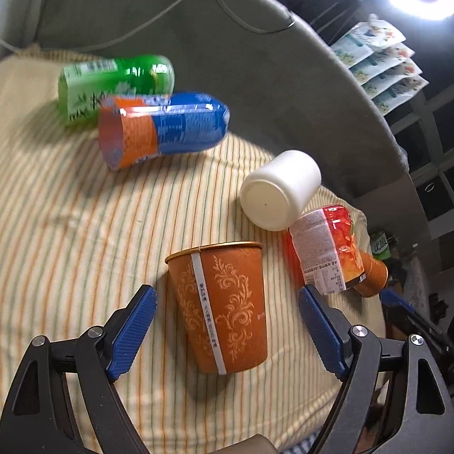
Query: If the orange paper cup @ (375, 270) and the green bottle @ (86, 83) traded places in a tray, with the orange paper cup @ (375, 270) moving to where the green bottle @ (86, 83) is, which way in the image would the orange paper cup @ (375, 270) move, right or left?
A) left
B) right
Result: A
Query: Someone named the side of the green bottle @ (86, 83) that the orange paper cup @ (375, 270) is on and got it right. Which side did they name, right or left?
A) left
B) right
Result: B
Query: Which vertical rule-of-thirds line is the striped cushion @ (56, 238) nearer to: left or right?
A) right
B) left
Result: B
